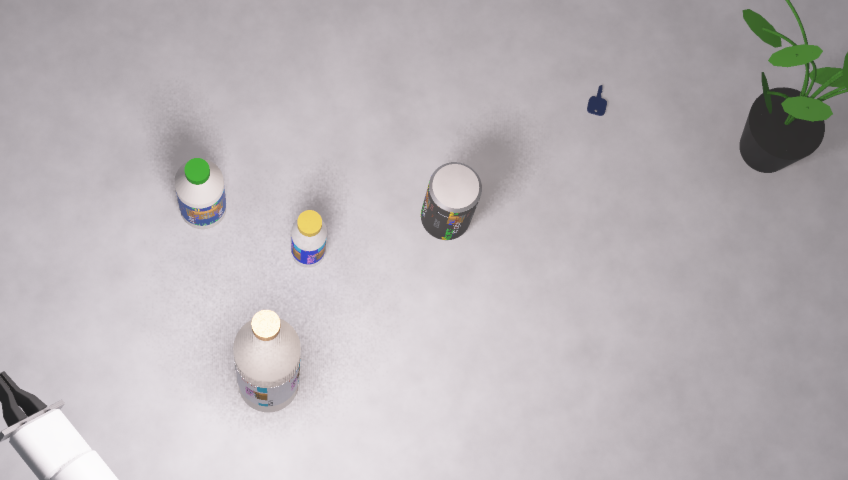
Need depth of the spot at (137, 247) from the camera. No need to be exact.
Approx. 1.9 meters
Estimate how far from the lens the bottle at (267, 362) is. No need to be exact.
Approx. 1.6 meters
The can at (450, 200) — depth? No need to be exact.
Approx. 1.8 meters
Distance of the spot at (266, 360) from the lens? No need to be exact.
Approx. 1.6 meters
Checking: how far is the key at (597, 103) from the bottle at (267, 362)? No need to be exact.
Approx. 0.6 meters
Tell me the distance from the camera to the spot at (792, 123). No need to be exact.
Approx. 1.9 meters
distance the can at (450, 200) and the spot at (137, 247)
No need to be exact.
Approx. 0.4 meters
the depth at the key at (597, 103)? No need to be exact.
Approx. 2.0 meters
